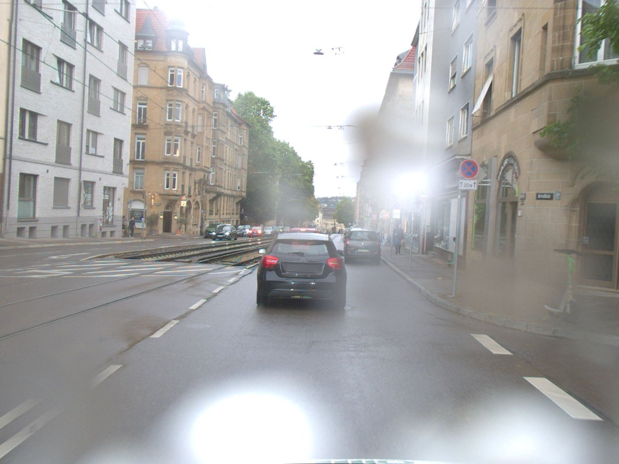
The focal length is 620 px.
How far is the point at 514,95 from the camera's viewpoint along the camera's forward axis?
19.7 meters

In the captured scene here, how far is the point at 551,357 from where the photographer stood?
7793 millimetres

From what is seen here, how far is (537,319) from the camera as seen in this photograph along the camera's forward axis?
10.4m

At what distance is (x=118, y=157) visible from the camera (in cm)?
5021

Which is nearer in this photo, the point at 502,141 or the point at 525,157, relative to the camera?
the point at 525,157

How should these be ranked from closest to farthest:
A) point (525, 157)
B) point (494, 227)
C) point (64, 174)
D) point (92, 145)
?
point (525, 157) < point (494, 227) < point (64, 174) < point (92, 145)

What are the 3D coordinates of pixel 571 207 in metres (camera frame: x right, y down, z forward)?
(6.74, -0.59, 15.87)

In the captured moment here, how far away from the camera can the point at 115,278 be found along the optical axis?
56.6 feet

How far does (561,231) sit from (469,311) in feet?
18.1

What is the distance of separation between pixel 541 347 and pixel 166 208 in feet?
202

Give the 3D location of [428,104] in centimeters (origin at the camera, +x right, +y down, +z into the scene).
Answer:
(625, -639, 3261)

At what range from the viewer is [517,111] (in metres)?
18.5

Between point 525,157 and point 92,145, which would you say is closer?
point 525,157

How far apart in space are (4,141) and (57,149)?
5.87m

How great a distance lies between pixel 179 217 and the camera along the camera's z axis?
68.5 m

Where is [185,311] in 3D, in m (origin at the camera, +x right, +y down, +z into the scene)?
(-2.23, 1.36, 11.35)

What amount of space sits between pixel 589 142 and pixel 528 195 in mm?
6844

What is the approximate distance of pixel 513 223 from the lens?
67.0ft

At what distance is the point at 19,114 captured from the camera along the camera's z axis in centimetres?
3413

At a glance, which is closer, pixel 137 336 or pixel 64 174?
pixel 137 336

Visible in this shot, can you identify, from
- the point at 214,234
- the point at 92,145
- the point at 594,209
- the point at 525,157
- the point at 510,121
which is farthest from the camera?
the point at 214,234

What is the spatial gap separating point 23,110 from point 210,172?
4347cm

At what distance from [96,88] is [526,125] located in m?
35.9
